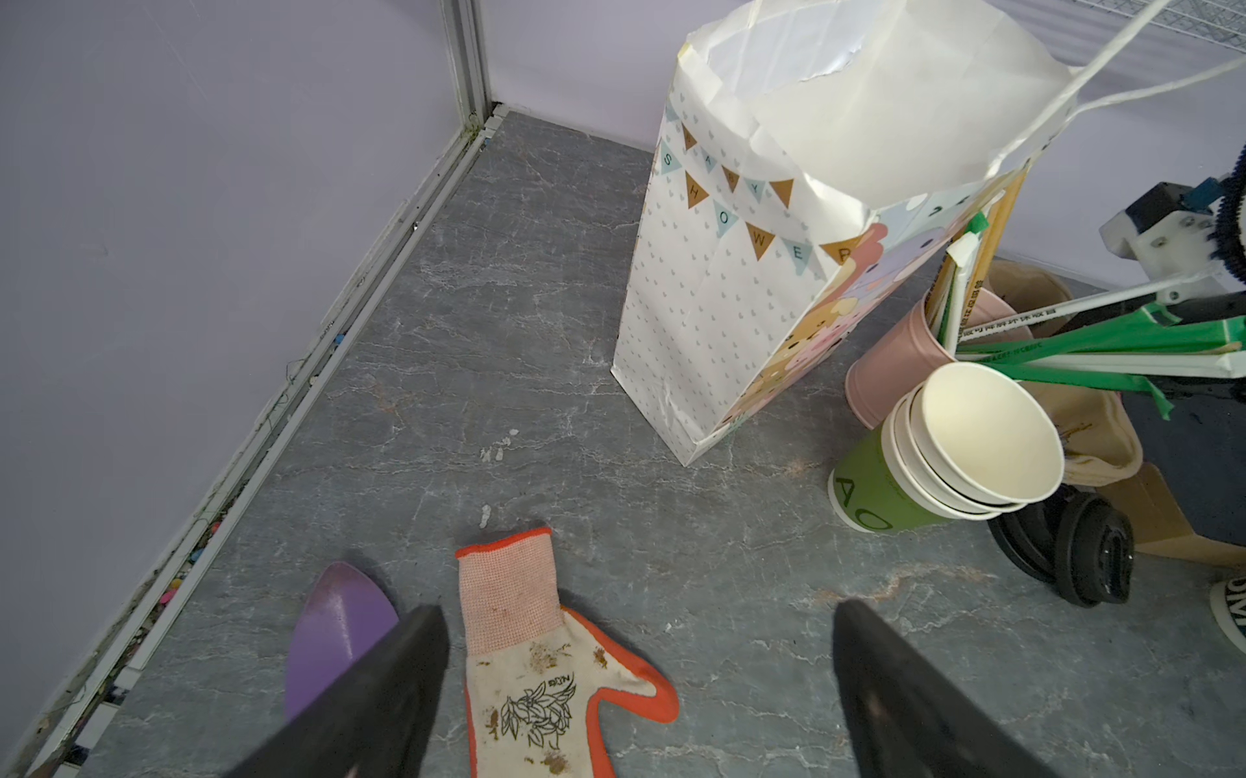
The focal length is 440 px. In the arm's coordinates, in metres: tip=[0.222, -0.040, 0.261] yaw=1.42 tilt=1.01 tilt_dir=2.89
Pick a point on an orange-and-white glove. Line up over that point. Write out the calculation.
Orange-and-white glove: pixel (547, 666)
Where the gripper would land: (574, 648)
Error right in the image: about -0.017 m
Error up in the image: about -0.009 m
Image right, in the arm's axes = (cos(yaw), sin(yaw)) = (cos(1.42), sin(1.42)) = (0.150, 0.989)
Image up, in the arm's axes = (-sin(yaw), cos(yaw)) = (-0.989, 0.150)
Move = error right * image right + error up * image up = -0.017 * (0.150, 0.989) + (-0.009) * (-0.989, 0.150) = (0.006, -0.018) m
Goal = tip + move = (0.222, -0.040) + (0.006, -0.018) = (0.228, -0.058) m
Length of the move = sqrt(0.006^2 + (-0.018)^2) = 0.019 m
Lined up before the move (within 0.02 m)? 0.019 < 0.02, so yes
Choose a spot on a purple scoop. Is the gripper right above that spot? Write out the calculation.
Purple scoop: pixel (348, 617)
Where the gripper would land: (574, 648)
Error right in the image: about -0.151 m
Error up in the image: about 0.017 m
Image right, in the arm's axes = (cos(yaw), sin(yaw)) = (cos(1.42), sin(1.42)) = (0.150, 0.989)
Image up, in the arm's axes = (-sin(yaw), cos(yaw)) = (-0.989, 0.150)
Move = error right * image right + error up * image up = -0.151 * (0.150, 0.989) + 0.017 * (-0.989, 0.150) = (-0.039, -0.147) m
Goal = tip + move = (0.222, -0.040) + (-0.039, -0.147) = (0.183, -0.187) m
Length of the move = sqrt((-0.039)^2 + (-0.147)^2) = 0.152 m
Lined up (within 0.02 m)? 0.152 >= 0.02, so no
